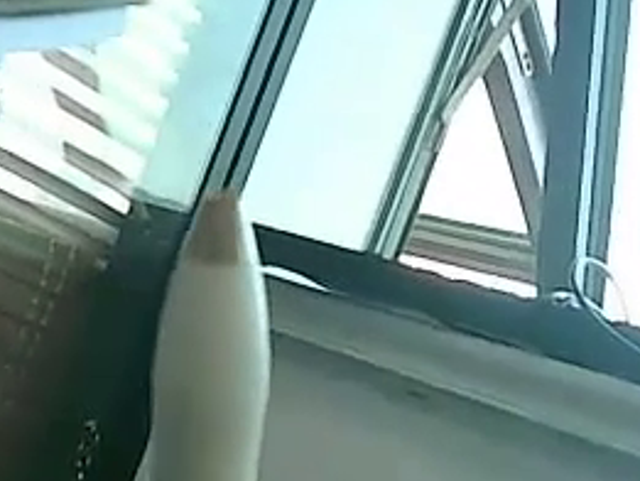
Q1. Tell me the distance from the viewpoint to the pen at <199, 469>.
a) 24.2 cm b) 11.2 cm c) 5.2 cm d) 52.2 cm
A1. b

Q2. The surface at <364, 305> closer than 26 cm to the lens?
a) Yes b) No
A2. b

Q3. More than 44 cm between the camera and the surface at <28, 339>?
a) No b) Yes
A3. b

Q4. does the surface at <236, 79> sit closer to the lens than the surface at <594, 371> does
a) Yes b) No
A4. b

Q5. So is the surface at <35, 111> further from the camera than 32 cm, would you say?
a) Yes b) No
A5. a

Q6. the surface at <371, 376> or the surface at <410, 8> nearer to camera
a) the surface at <410, 8> b) the surface at <371, 376>
A6. b

Q7. distance from the pen at <199, 469> to the surface at <35, 111>?
a) 101.3 cm b) 151.6 cm c) 67.7 cm
A7. c

Q8. Find the real distance, not the image one, between the surface at <236, 79> and the surface at <594, 371>.
a) 37.9 cm b) 60.5 cm
A8. a

